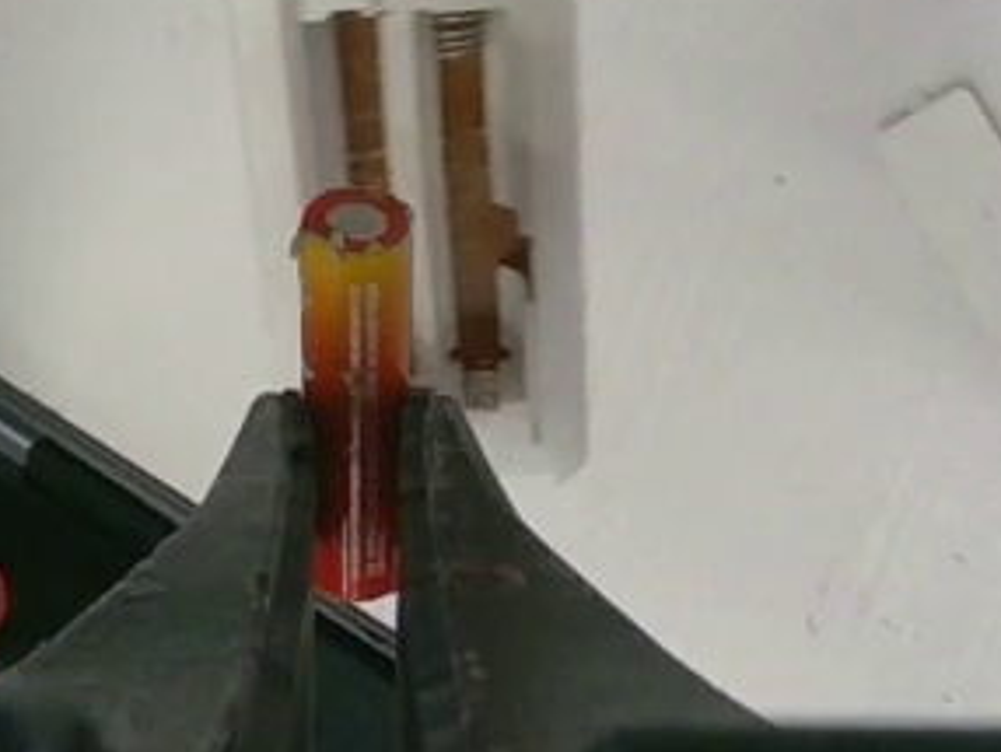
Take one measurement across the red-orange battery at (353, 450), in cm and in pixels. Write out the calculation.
Physical size ≈ 3.6 cm
Endpoints: (353, 187), (353, 603)
Size in pixels = 603 - 187 = 416 px
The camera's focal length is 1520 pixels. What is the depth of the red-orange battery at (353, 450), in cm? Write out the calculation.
Distance = focal length * physical size / size in pixels = 1520 * 3.6 / 416 = 13.2 cm
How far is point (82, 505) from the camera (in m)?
0.51
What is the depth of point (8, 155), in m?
0.50
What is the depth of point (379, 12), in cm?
15.3
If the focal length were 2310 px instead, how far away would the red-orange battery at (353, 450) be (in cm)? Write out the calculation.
Distance = focal length * physical size / size in pixels = 2310 * 3.6 / 416 = 20.0 cm
